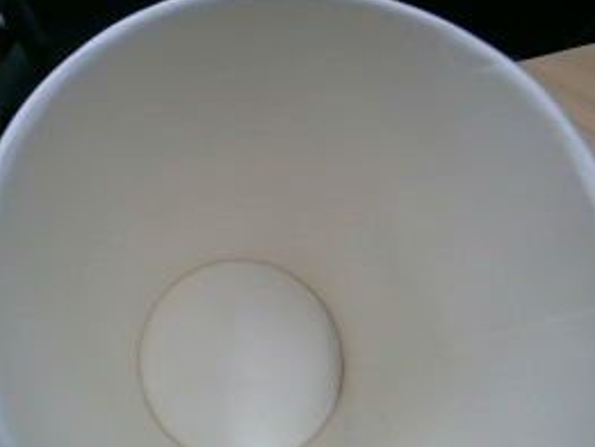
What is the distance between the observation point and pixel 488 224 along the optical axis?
0.279 feet

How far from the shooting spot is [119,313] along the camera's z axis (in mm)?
97

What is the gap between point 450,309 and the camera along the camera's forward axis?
9.2 cm

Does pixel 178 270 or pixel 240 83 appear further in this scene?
pixel 178 270

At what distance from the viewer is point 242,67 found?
85mm

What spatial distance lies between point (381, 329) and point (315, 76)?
0.05 meters

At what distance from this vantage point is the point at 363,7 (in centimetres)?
7.9

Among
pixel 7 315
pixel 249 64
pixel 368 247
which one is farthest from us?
pixel 368 247

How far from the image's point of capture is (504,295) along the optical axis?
3.26 inches

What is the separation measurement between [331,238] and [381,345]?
2.6 cm

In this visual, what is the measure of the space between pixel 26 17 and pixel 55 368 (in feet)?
0.35

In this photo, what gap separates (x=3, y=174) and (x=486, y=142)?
0.07 metres

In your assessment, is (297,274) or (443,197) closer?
(443,197)

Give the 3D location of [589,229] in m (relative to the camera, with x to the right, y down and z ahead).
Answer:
(0.038, 0.001, 0.072)

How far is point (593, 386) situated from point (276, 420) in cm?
6.9

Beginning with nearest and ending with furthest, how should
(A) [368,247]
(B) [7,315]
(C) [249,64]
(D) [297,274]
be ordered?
(B) [7,315]
(C) [249,64]
(A) [368,247]
(D) [297,274]

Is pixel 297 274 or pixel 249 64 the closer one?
pixel 249 64

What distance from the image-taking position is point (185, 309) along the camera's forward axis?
0.12m

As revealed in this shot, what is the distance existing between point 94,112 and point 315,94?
3.9 cm

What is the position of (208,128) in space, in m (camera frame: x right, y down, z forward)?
(-0.017, -0.018, 0.092)

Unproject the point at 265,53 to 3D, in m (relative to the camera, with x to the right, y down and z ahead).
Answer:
(-0.006, -0.029, 0.084)

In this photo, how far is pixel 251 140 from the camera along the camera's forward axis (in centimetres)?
9.7

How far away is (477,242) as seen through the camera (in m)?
0.09
